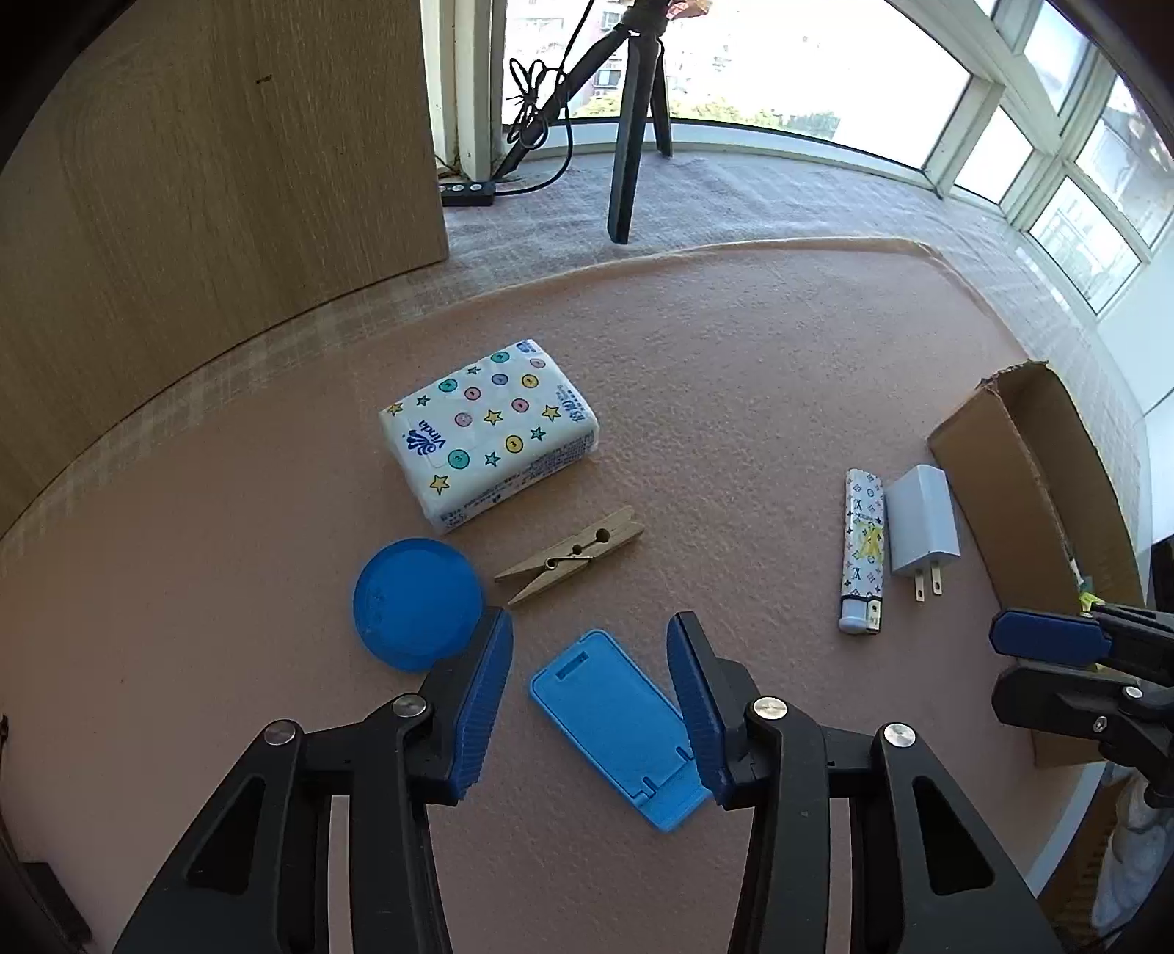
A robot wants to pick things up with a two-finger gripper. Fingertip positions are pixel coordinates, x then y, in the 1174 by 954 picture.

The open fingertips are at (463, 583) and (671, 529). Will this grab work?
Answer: No

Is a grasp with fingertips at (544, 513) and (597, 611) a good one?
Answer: Yes

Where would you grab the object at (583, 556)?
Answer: [[548, 524], [594, 598]]

